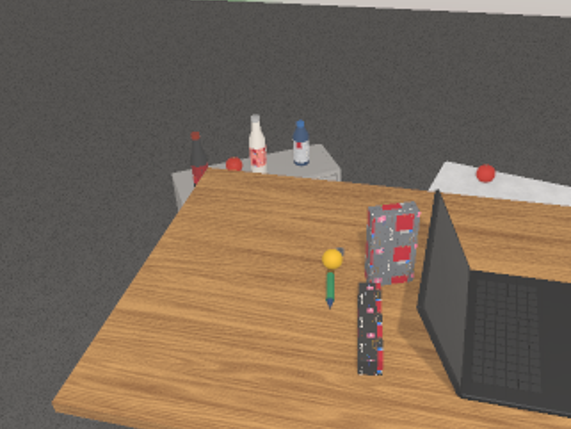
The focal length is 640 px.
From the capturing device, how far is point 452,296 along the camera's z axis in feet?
3.679

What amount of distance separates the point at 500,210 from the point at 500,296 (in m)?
0.309

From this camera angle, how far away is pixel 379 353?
1082 millimetres

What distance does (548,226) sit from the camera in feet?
4.636

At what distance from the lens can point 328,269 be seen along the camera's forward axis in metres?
1.304

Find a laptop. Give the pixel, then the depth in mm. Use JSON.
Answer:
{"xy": [506, 331], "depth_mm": 1147}

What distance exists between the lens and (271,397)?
3.490 ft

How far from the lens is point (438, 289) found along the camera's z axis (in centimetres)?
105.2

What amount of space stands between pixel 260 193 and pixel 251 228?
14.5cm

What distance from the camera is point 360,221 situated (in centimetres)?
145.8

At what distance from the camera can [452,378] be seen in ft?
3.347

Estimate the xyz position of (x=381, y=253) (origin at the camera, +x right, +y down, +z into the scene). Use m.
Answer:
(0.186, 0.077, 1.229)

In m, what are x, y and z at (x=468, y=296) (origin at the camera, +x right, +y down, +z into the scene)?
(0.355, 0.160, 1.226)

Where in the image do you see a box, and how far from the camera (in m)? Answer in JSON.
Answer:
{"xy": [369, 330], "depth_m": 1.127}
